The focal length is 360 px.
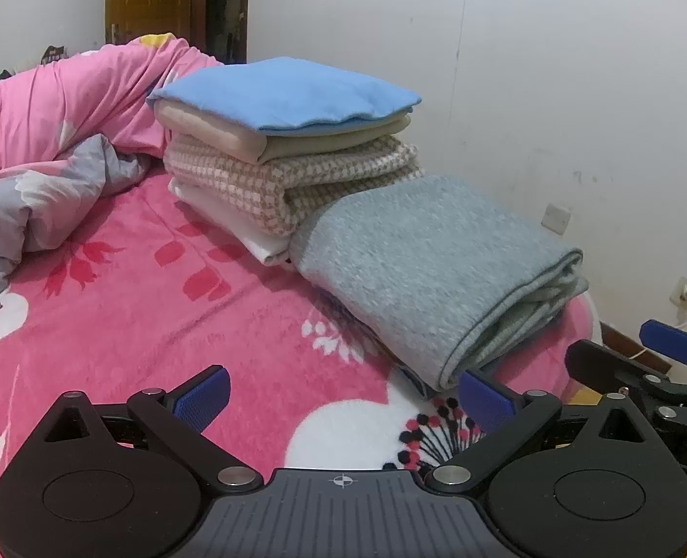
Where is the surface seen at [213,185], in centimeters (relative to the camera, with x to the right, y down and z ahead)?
(-13.5, -9.7, 35.1)

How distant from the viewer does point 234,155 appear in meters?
0.305

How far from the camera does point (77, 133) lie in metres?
0.480

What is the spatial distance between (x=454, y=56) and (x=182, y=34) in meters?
2.100

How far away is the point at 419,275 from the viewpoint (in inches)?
10.60

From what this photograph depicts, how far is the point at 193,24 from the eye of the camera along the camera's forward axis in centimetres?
206.7

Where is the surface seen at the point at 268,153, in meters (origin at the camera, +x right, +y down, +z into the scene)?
(-0.066, -0.112, 0.305)

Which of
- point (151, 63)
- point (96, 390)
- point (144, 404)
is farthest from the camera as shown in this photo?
point (151, 63)

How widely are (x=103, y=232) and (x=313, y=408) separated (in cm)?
43.6

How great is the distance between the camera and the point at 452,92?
109.3cm

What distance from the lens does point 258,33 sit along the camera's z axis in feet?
5.241

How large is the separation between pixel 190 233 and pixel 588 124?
1077mm

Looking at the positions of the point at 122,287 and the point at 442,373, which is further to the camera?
the point at 122,287

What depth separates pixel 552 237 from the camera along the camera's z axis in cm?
32.8

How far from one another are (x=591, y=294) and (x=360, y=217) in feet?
3.517

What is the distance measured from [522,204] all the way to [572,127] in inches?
12.74

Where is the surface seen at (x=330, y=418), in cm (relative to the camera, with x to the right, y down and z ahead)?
(-1.0, 10.5, 25.9)

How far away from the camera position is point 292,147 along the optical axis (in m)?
0.321

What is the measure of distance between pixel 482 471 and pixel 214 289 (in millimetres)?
362

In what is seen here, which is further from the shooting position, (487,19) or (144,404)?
(487,19)

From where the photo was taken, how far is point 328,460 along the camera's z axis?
0.758ft

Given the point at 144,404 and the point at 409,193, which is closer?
the point at 144,404

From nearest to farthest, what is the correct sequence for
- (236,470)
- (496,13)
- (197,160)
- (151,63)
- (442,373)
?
(236,470) → (442,373) → (197,160) → (151,63) → (496,13)
